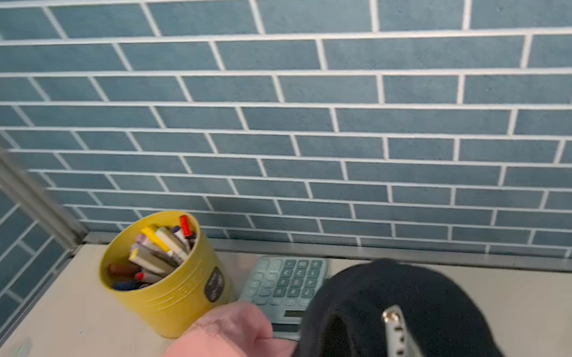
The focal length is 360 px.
Please compare the surface at x=50, y=248 and the surface at x=61, y=31 and say which is nearer to the camera.
the surface at x=61, y=31
please estimate depth for the surface at x=7, y=144
In cm, please.
71.1 cm
Judge whether the surface at x=125, y=89 lies more than 20 cm away from the camera. Answer yes or no.
yes
Not the pixel distance, the real one: how far is the surface at x=50, y=248 from the surface at x=7, y=144? In cm, please.
19.5 cm
Report the depth value at the surface at x=569, y=153. In cm, please.
37.4 cm
84 cm — is the surface at x=399, y=66 closer than that to the camera? Answer yes or no.
yes
Tell me the distance from the viewpoint to the surface at x=82, y=164. In cm, please.
69.6 cm
Quick check: how far is the surface at x=82, y=164 from the surface at x=569, y=153? In cm, please.
73.8 cm
